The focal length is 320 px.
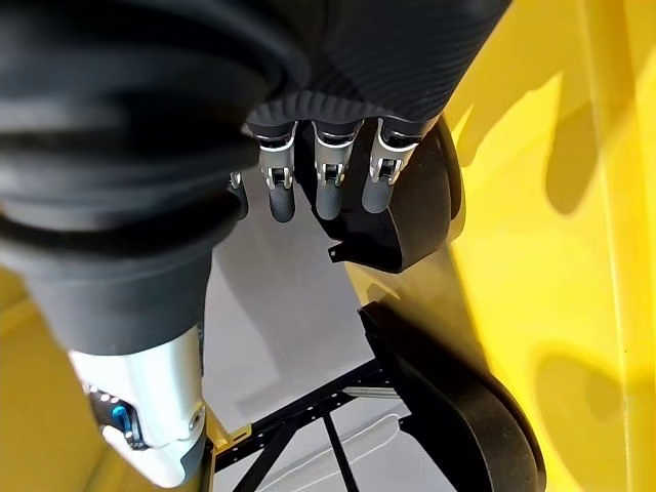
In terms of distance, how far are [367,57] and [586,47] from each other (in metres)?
0.08

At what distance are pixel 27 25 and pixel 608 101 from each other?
0.460 feet

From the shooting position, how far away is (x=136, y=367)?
0.214ft

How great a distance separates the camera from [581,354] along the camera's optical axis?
0.510 ft

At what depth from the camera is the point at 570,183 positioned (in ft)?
0.40

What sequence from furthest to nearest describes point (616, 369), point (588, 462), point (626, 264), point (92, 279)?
1. point (588, 462)
2. point (616, 369)
3. point (626, 264)
4. point (92, 279)

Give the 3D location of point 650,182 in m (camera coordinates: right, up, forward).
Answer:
(0.104, 0.024, 0.098)

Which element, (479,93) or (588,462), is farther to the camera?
(588,462)

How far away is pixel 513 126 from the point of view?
0.14 metres

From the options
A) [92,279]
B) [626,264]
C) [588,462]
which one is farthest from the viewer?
[588,462]

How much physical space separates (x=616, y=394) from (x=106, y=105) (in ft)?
0.69

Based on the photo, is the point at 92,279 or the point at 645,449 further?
the point at 645,449

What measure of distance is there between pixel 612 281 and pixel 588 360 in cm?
5.2

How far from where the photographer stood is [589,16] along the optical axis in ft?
0.30

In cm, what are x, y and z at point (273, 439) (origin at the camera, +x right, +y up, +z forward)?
(-7.1, -32.3, 59.1)

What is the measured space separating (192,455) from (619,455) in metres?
0.20

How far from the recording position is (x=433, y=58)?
0.229ft

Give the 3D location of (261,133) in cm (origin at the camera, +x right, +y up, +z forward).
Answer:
(-2.1, 5.4, 13.7)

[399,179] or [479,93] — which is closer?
[479,93]

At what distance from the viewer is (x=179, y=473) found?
8.5 cm

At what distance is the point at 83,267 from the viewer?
0.160 feet

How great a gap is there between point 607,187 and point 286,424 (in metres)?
0.62

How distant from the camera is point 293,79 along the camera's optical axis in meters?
0.06
